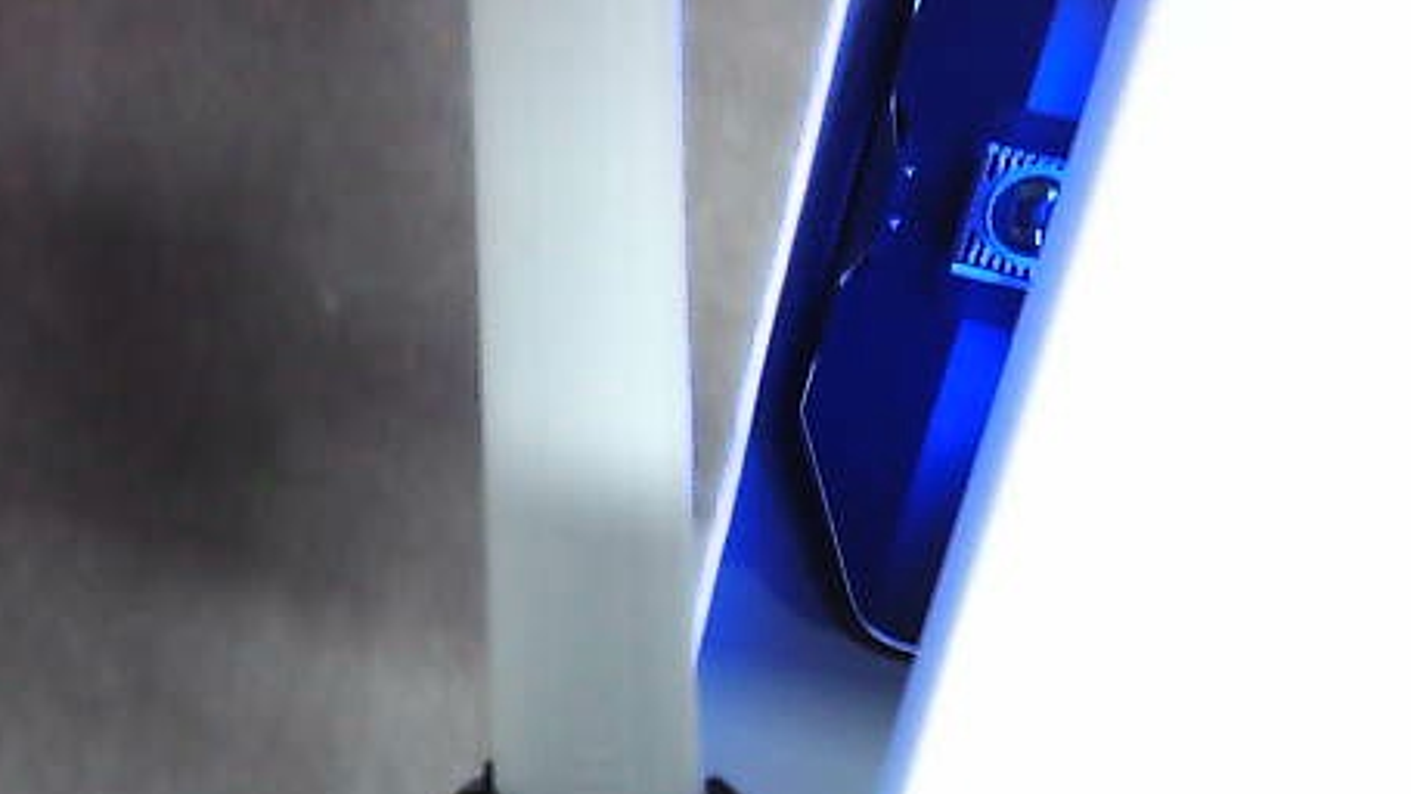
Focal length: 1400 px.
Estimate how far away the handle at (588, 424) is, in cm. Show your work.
True span ≈ 1.7 cm
Edges: (484, 428), (689, 422)
Span in the image = √((689 − 484)² + (428 − 422)²) = 205 px
Distance from the camera = focal length × true span / span in the image = 1400 × 1.7 / 205 = 11.6 cm
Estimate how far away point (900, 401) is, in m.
0.945
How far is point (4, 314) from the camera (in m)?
0.234
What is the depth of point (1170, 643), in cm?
22.8
